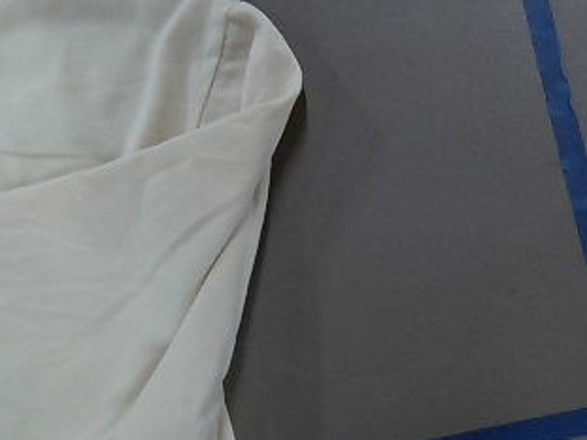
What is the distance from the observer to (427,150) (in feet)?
1.11

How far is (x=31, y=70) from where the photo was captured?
1.264 feet

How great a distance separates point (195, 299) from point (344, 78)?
0.10m

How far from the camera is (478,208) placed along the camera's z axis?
1.078 ft

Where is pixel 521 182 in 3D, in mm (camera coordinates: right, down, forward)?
(87, -14, 325)

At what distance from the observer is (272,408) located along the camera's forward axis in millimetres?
339

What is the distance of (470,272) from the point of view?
326mm

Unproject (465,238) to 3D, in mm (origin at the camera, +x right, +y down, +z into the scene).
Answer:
(65, 7, 328)

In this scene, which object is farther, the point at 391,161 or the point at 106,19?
the point at 106,19

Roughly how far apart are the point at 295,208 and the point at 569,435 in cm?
13.5

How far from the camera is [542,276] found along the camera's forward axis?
1.046ft

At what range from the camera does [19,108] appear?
0.38 meters

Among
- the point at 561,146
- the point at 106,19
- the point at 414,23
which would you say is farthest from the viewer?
the point at 106,19

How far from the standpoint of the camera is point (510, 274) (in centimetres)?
32.2

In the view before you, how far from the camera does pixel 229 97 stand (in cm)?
35.8

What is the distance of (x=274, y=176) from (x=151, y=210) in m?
0.05

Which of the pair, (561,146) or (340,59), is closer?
(561,146)

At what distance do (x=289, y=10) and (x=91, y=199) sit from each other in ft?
0.36

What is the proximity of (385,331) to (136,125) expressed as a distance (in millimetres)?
132

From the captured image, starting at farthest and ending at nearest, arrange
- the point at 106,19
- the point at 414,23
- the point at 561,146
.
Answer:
the point at 106,19, the point at 414,23, the point at 561,146

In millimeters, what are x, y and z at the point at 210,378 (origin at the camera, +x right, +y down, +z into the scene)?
(-29, 57, 321)

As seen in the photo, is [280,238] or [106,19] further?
[106,19]

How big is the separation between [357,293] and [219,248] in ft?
0.18
